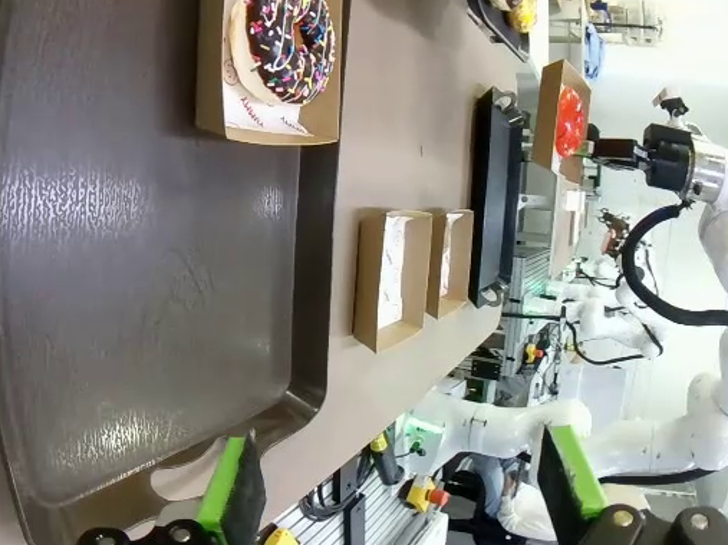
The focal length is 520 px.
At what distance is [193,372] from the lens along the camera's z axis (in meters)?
0.33

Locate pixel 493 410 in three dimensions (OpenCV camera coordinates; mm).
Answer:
(276, 299, 1068)

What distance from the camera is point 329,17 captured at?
1.130 feet

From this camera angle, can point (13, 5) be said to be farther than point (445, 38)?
No

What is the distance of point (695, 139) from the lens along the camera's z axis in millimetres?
578

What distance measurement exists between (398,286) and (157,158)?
0.38 m

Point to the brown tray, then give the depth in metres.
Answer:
[127,283], 0.274 metres

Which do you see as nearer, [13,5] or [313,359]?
[13,5]

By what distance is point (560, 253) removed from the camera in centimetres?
237.2

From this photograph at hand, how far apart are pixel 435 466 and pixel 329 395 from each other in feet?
2.33

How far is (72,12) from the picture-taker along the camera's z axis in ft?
0.69

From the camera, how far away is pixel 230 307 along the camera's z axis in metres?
0.36

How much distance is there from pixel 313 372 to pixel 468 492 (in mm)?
2955

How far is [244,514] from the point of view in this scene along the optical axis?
11.3 centimetres

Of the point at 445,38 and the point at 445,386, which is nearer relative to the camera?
the point at 445,38

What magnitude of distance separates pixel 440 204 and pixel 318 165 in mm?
337

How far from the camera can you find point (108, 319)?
26.4 centimetres

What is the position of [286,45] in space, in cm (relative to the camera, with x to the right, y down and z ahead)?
(-4.9, -14.0, 29.9)
